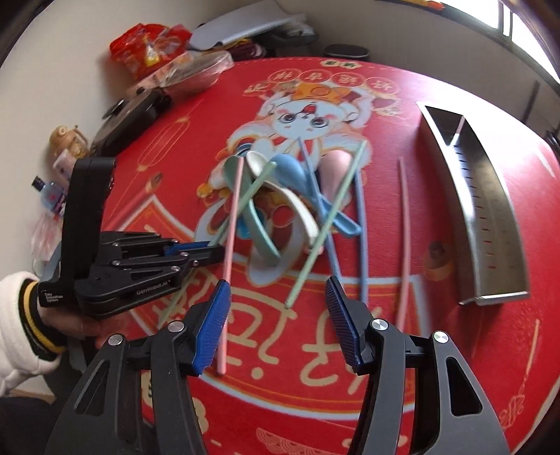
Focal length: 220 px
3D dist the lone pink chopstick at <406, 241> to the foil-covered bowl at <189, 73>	56 cm
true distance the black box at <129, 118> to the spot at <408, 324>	64 cm
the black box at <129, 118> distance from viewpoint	38 cm
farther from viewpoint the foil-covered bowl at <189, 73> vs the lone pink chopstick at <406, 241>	the foil-covered bowl
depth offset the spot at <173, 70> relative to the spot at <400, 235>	23 cm
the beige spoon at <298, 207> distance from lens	20 cm
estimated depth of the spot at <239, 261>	22 cm
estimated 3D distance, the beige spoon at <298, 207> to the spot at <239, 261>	8 cm
